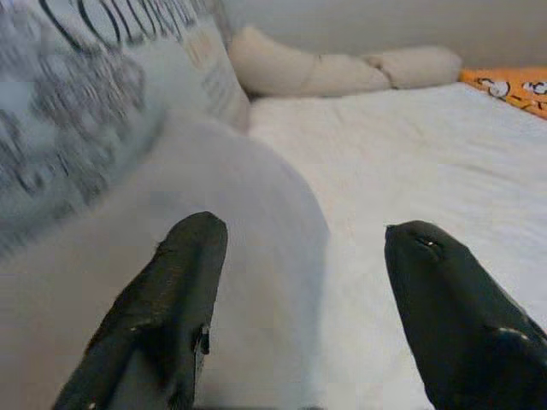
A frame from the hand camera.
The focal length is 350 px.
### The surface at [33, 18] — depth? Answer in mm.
It's roughly 229 millimeters from the lens.

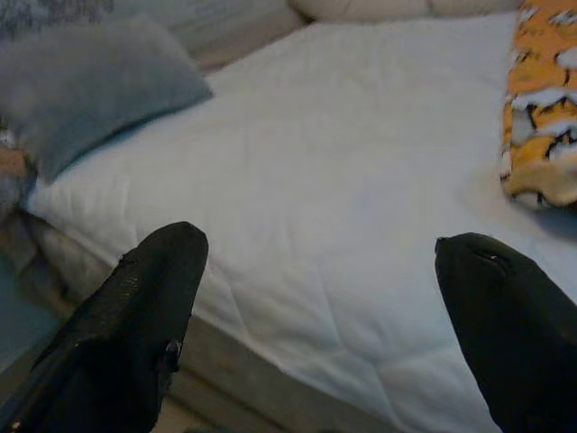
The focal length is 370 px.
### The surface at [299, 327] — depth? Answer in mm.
It's roughly 396 millimeters from the lens.

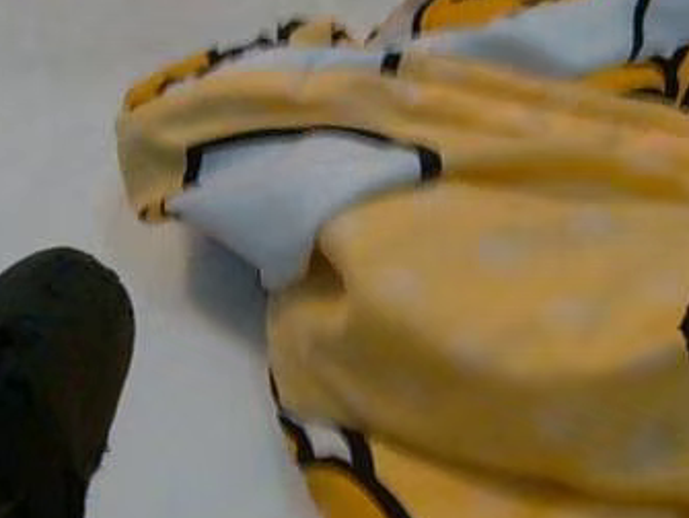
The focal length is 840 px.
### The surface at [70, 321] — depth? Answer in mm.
It's roughly 87 millimeters from the lens.

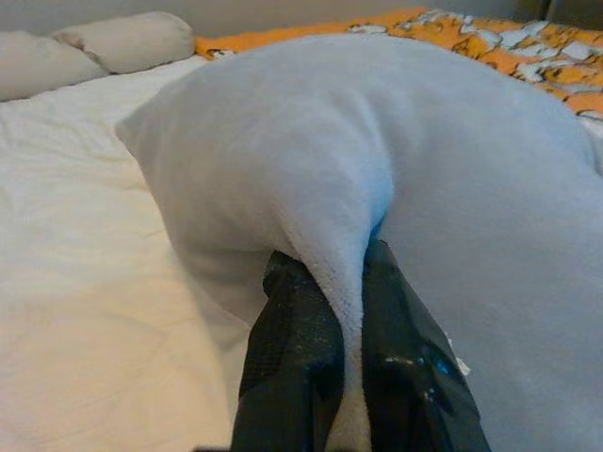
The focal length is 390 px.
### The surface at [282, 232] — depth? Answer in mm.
It's roughly 79 millimeters from the lens.

